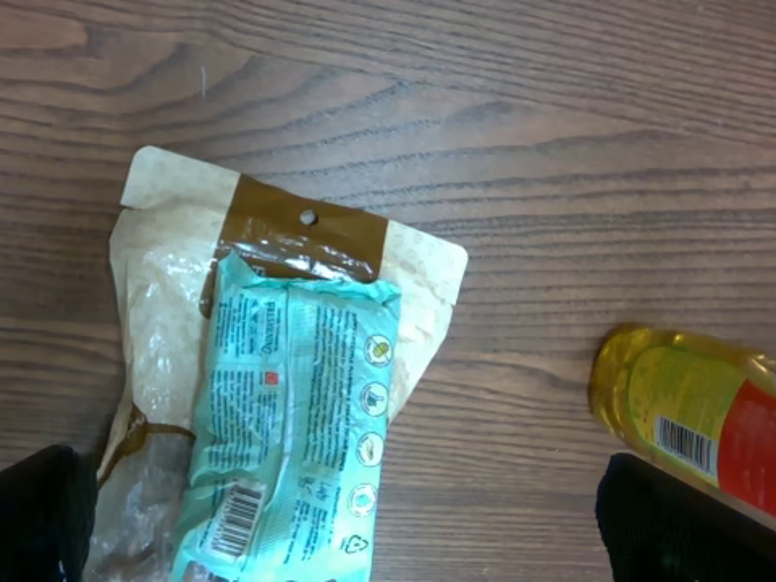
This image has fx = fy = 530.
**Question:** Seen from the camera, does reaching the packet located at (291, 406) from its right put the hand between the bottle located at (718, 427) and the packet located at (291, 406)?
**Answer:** Yes

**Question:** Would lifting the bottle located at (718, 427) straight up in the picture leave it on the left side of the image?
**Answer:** No

